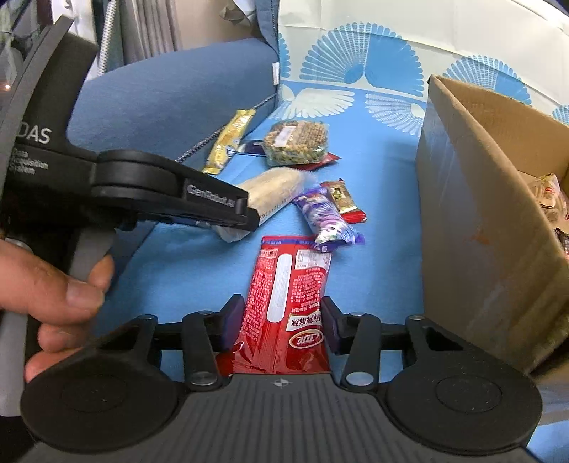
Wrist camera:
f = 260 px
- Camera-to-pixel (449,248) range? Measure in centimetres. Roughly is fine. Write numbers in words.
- Fifteen centimetres.
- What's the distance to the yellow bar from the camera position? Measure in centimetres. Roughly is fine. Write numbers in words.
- Thirty-six centimetres.
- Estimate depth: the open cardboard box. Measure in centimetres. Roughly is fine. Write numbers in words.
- Nine centimetres.
